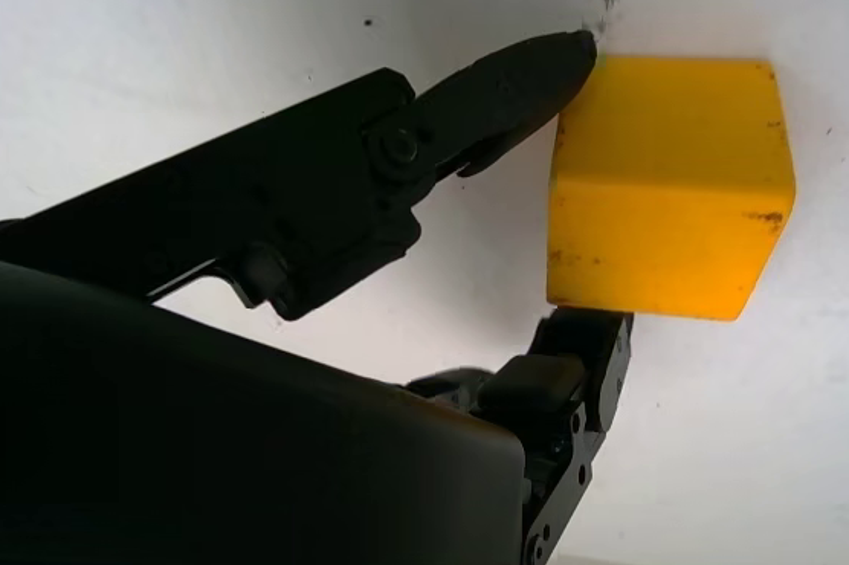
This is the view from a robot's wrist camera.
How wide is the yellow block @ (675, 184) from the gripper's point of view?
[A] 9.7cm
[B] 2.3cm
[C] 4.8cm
[C] 4.8cm
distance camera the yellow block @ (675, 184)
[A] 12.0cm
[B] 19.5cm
[A] 12.0cm
